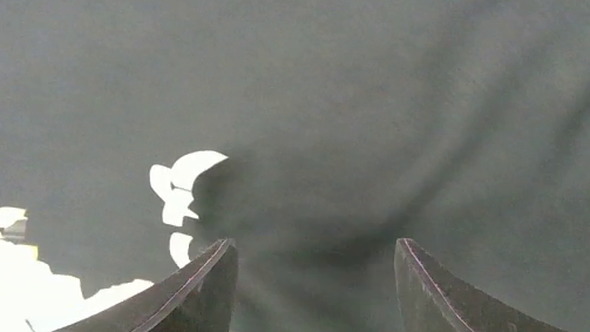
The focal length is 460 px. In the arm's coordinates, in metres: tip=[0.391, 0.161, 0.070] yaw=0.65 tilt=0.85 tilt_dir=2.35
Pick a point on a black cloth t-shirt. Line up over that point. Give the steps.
Black cloth t-shirt: at (472, 82)
Where the gripper would land: (335, 234)
Gap right in the picture ≈ 0.056 m
Gap up in the picture ≈ 0.063 m
Picture right, in the arm's axes = (cos(yaw), sin(yaw)) = (cos(0.65), sin(0.65)) = (0.796, 0.605)
Picture up, in the arm's axes = (-sin(yaw), cos(yaw)) = (-0.605, 0.796)
Move = gap right × picture right + gap up × picture up = 0.056 × (0.796, 0.605) + 0.063 × (-0.605, 0.796) = (0.006, 0.084) m
Goal = tip + move = (0.391, 0.161) + (0.006, 0.084) = (0.397, 0.245) m
Length of the move = √(0.006² + 0.084²) = 0.084 m
Lined up before moving (within 0.02 m)? 0.084 ≥ 0.02, so no
